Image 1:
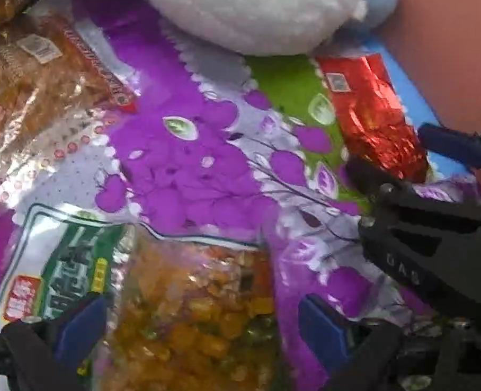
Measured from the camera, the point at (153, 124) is 0.211 meters away.
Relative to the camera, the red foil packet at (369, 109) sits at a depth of 0.254 meters.
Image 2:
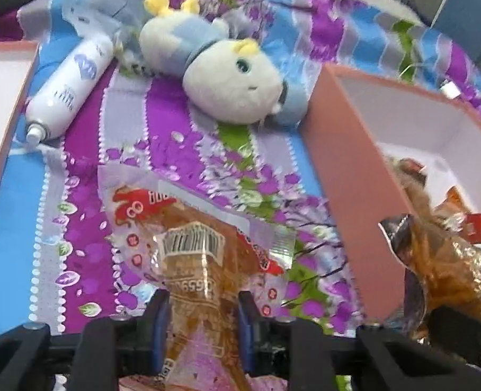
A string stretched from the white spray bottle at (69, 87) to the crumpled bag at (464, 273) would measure 0.459 meters.
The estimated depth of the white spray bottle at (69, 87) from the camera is 0.449 meters.
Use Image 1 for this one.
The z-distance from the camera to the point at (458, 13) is 0.218 meters.
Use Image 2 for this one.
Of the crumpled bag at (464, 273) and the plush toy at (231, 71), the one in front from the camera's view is the crumpled bag.
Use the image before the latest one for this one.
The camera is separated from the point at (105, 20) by 0.234 meters.
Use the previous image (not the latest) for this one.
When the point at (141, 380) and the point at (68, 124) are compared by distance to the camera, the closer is the point at (141, 380).
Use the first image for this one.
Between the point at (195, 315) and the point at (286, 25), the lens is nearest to the point at (195, 315).
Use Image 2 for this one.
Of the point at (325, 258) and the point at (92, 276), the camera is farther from the point at (325, 258).
